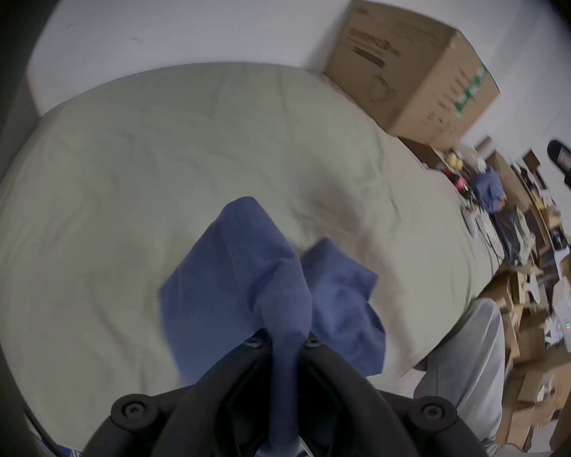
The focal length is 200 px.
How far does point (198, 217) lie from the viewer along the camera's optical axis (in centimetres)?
28.2

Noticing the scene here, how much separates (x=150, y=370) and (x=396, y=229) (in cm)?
47.6

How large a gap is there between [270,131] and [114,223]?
37.1 centimetres

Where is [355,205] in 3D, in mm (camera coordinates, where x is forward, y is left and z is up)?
(374, -134, 47)

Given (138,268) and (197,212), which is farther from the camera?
(197,212)

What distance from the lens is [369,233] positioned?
34.7 centimetres

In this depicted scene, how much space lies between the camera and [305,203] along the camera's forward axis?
34.3cm

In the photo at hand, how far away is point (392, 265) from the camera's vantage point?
0.324 metres

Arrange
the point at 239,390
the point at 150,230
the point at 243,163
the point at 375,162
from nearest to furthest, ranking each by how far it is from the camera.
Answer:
the point at 239,390 < the point at 150,230 < the point at 243,163 < the point at 375,162

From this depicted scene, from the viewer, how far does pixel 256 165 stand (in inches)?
14.27

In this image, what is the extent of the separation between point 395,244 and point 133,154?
0.552 m

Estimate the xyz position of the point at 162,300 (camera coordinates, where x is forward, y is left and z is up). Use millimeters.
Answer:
(212, 155, -88)

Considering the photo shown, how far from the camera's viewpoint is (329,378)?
2.30 inches

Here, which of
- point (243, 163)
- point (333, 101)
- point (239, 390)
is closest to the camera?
point (239, 390)

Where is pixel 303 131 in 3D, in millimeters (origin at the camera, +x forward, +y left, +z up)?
(462, -43, 241)

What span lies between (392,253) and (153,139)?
53.9cm

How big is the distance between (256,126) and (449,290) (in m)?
0.580

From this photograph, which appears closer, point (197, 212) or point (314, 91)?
point (197, 212)

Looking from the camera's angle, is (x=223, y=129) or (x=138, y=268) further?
(x=223, y=129)

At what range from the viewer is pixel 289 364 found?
7.8 centimetres

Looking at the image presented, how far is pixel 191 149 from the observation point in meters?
0.350

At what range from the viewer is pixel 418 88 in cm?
45.3

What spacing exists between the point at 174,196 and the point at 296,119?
0.371 m
